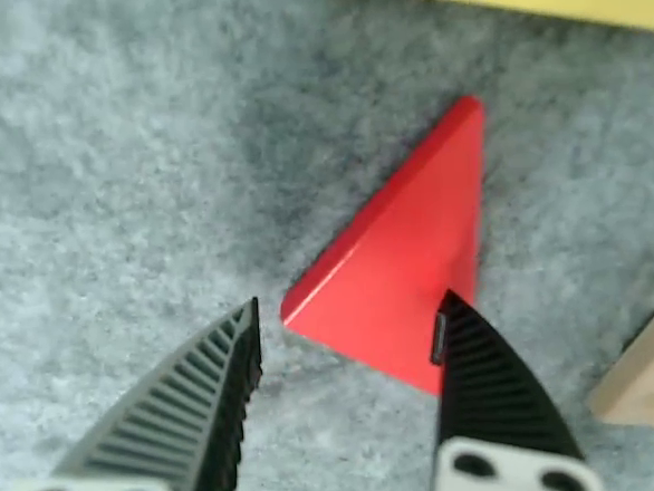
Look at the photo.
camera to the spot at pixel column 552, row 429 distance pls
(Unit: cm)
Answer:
8.3
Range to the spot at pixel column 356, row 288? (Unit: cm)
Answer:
13.2
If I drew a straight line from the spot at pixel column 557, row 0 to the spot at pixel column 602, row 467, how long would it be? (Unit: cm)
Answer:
17.9
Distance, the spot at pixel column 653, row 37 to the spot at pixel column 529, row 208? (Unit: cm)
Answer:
4.4
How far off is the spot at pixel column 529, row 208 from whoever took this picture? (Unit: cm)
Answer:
13.0
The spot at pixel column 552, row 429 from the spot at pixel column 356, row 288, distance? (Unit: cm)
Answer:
6.0
